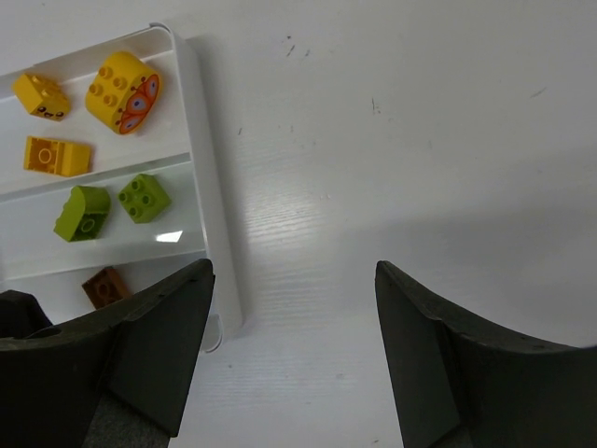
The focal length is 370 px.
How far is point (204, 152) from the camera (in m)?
0.30
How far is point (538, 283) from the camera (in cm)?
27.7
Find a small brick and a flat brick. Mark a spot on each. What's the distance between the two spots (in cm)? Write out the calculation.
Small brick: pixel (41, 95), depth ≈ 31.6 cm
Flat brick: pixel (57, 154), depth ≈ 32.4 cm
Difference across the image ≈ 5.1 cm
Depth difference = 32.4 - 31.6 = 0.8 cm
Straight-line distance = √(difference across the image² + depth difference²) = √(5.1² + 0.8²) = 5.2 cm
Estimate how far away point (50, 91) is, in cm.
33.0
